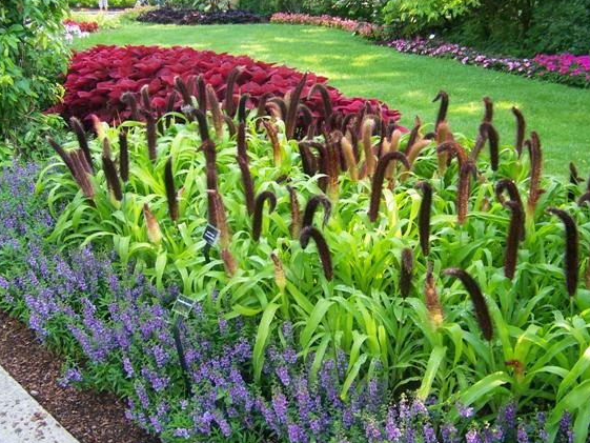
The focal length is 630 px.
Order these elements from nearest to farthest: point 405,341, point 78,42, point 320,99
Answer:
point 405,341 < point 320,99 < point 78,42

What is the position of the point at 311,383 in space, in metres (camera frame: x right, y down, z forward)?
(0.06, 0.57, 2.22)

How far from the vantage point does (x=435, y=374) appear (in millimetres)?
2145

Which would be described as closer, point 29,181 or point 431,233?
point 431,233

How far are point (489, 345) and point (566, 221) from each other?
0.52 meters

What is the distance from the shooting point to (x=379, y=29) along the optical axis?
45.8 feet

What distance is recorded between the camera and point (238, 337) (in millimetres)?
2559

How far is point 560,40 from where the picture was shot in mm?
11259

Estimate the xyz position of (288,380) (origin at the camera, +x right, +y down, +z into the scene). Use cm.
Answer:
(-2, 55, 219)

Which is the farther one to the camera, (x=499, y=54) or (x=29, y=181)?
(x=499, y=54)

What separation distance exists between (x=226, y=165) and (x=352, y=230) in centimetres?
109

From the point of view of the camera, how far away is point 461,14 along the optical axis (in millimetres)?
12481

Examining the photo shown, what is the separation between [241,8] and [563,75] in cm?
1529

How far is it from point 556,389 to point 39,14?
168 inches

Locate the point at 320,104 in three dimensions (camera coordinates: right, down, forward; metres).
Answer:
(0.19, -0.87, 4.63)

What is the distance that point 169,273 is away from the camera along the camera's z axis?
284 centimetres

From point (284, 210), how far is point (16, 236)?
5.07 feet

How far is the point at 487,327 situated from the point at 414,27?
1230 centimetres

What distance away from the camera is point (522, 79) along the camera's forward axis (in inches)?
389

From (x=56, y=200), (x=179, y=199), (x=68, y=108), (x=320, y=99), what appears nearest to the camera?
(x=179, y=199)

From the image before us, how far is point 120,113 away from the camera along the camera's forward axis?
203 inches

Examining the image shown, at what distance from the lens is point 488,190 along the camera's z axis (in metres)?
3.05

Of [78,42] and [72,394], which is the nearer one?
[72,394]
